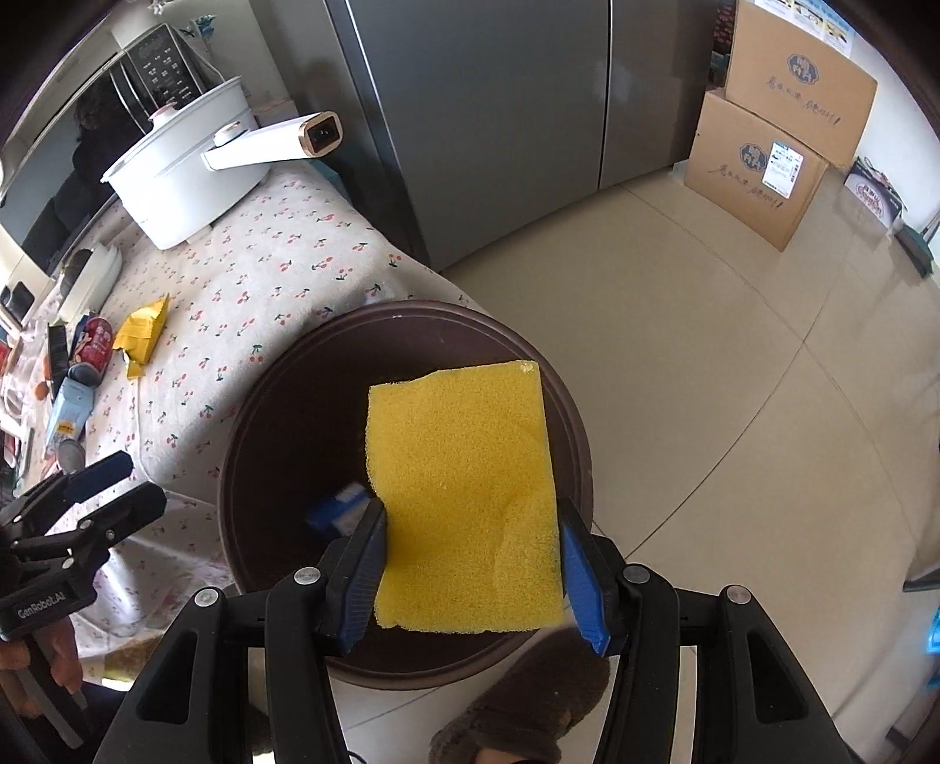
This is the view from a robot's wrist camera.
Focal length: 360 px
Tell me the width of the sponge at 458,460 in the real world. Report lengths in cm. I'd estimate 5.1 cm.
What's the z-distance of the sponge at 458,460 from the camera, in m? Roughly 0.103 m.
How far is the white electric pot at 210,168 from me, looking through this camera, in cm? Maybe 26.8 cm.
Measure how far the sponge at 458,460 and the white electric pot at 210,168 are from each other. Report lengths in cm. Approximately 46.2 cm.
